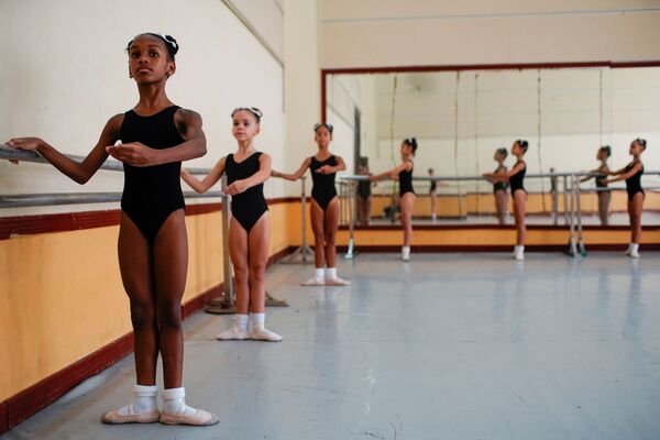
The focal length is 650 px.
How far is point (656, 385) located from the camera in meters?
2.66

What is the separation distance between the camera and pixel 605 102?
8.99 m

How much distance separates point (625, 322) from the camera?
3.90 m

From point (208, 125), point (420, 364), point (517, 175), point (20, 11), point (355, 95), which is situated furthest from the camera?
point (355, 95)

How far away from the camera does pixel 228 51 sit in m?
5.43

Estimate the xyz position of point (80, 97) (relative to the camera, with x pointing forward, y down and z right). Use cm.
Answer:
(286, -54, -109)

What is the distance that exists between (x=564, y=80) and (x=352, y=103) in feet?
9.66

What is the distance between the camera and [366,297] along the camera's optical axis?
16.2 ft

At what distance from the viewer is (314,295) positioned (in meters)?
5.07

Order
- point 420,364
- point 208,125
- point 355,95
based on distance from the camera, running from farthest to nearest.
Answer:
1. point 355,95
2. point 208,125
3. point 420,364

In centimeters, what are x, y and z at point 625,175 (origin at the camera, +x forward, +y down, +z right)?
(768, -52, 348)

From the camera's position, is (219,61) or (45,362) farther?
(219,61)

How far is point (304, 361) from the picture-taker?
3.10 metres

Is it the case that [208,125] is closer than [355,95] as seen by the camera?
Yes

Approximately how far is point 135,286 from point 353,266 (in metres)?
4.95

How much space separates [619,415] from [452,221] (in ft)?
24.9

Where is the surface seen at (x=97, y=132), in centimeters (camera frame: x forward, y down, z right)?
(303, -41, -108)

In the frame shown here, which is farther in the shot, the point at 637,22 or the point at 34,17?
the point at 637,22

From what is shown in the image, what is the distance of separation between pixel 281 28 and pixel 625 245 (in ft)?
17.2

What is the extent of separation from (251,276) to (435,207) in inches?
285

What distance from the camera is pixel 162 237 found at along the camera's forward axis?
7.22 feet

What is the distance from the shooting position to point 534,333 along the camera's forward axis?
3.64m

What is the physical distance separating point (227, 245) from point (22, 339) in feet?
7.29
